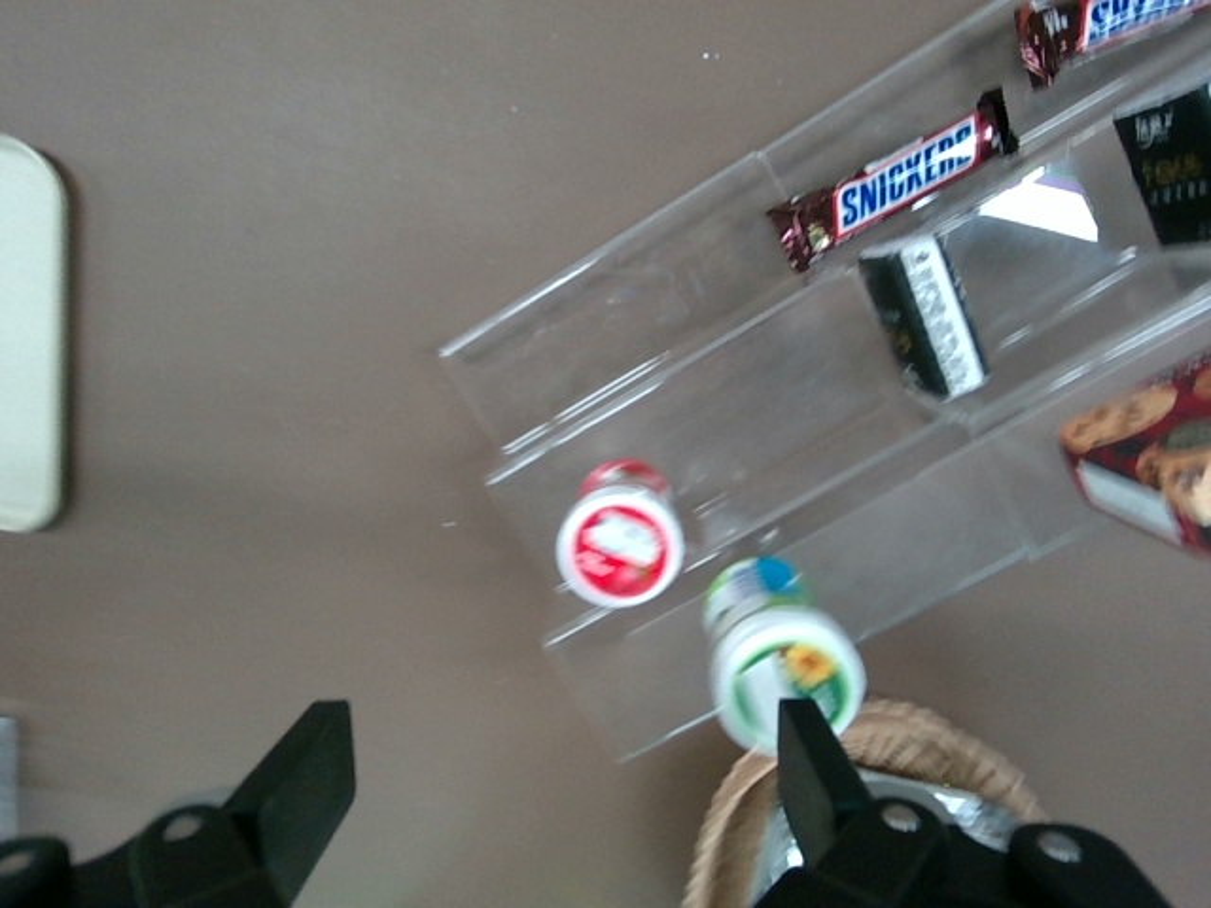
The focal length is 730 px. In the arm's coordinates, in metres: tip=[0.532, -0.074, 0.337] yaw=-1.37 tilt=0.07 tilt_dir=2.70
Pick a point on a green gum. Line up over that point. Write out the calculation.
Green gum: pixel (782, 659)
Going straight down, the gripper lands at: (611, 500)
Offset right in the image ≈ 0.066 m
Offset up in the image ≈ -0.047 m
Image right, in the arm's axes = (cos(yaw), sin(yaw)) = (cos(-1.37), sin(-1.37)) = (0.199, -0.980)
Image up, in the arm's axes = (-sin(yaw), cos(yaw)) = (0.980, 0.199)
Move = offset right × image right + offset up × image up = 0.066 × (0.199, -0.980) + (-0.047) × (0.980, 0.199) = (-0.033, -0.074) m
New position = tip + move = (0.532, -0.074) + (-0.033, -0.074) = (0.499, -0.148) m
Length of the move = √((-0.033)² + (-0.074)²) = 0.081 m
Already lined up (within 0.02 m)? 0.081 ≥ 0.02, so no
